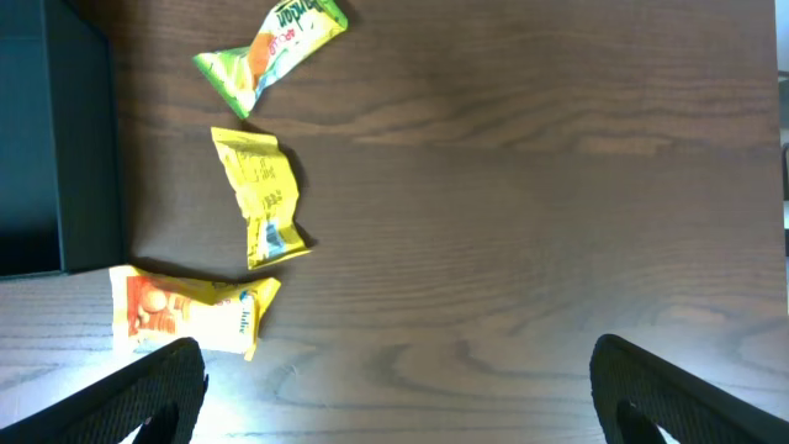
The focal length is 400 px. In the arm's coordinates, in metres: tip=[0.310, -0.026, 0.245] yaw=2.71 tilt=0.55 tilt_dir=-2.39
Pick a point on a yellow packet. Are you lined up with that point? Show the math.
Yellow packet: pixel (253, 159)
Spot straight below the gripper: (325, 281)
Offset right in the picture ≈ -0.057 m
Offset up in the picture ≈ 0.096 m
Picture right, in the arm's axes = (cos(yaw), sin(yaw)) = (cos(2.71), sin(2.71)) = (-0.908, 0.418)
Picture up, in the arm's axes = (-sin(yaw), cos(yaw)) = (-0.418, -0.908)
Move = offset right × picture right + offset up × picture up = -0.057 × (-0.908, 0.418) + 0.096 × (-0.418, -0.908) = (0.012, -0.111) m
Goal = tip + move = (0.310, -0.026) + (0.012, -0.111) = (0.322, -0.137) m
Distance to move = √(0.012² + (-0.111)²) = 0.112 m
Lined up (within 0.02 m)? 0.112 ≥ 0.02, so no
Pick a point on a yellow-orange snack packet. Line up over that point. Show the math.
Yellow-orange snack packet: pixel (168, 308)
Spot straight below the gripper: (325, 281)
Offset right in the picture ≈ -0.114 m
Offset up in the picture ≈ -0.016 m
Picture right, in the arm's axes = (cos(yaw), sin(yaw)) = (cos(2.71), sin(2.71)) = (-0.908, 0.418)
Picture up, in the arm's axes = (-sin(yaw), cos(yaw)) = (-0.418, -0.908)
Move = offset right × picture right + offset up × picture up = -0.114 × (-0.908, 0.418) + (-0.016) × (-0.418, -0.908) = (0.110, -0.033) m
Goal = tip + move = (0.310, -0.026) + (0.110, -0.033) = (0.420, -0.059) m
Distance to move = √(0.110² + (-0.033)²) = 0.115 m
Already lined up (within 0.02 m)? 0.115 ≥ 0.02, so no
